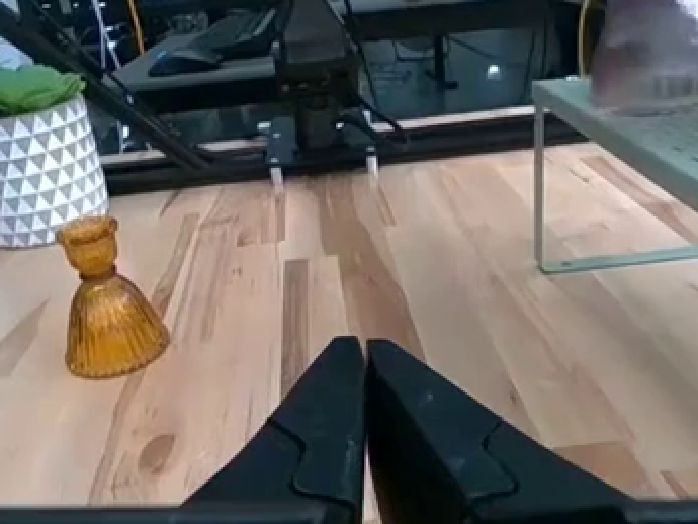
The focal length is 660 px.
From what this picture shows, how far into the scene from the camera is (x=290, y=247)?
58.4 centimetres

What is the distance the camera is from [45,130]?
61.1 cm

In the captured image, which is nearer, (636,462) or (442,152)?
(636,462)

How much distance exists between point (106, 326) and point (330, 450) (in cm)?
38.8

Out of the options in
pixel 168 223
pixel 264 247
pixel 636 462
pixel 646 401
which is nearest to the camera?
pixel 636 462

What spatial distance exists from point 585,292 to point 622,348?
7.0cm

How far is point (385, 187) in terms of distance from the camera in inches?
27.47

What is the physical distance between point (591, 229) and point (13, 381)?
458 millimetres

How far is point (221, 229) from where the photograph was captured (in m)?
0.633

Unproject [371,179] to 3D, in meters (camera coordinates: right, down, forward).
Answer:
(0.024, -0.092, 0.728)

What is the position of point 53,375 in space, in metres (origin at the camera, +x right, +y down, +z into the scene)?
(-0.197, 0.076, 0.429)

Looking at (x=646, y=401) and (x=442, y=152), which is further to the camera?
(x=442, y=152)

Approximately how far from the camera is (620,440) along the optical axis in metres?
0.337

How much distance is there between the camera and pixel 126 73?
3.856 ft

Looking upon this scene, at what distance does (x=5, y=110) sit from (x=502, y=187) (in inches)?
19.16

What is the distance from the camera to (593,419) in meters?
0.352

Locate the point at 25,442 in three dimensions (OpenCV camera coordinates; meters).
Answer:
(-0.186, 0.103, 0.369)

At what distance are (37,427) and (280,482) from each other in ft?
1.223

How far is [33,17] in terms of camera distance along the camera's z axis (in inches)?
27.85

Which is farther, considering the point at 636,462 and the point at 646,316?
the point at 646,316

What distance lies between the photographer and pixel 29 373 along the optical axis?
1.424 feet

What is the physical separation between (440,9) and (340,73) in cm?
44.9

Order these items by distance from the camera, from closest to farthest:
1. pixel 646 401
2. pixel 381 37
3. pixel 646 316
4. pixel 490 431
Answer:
pixel 490 431
pixel 646 401
pixel 646 316
pixel 381 37
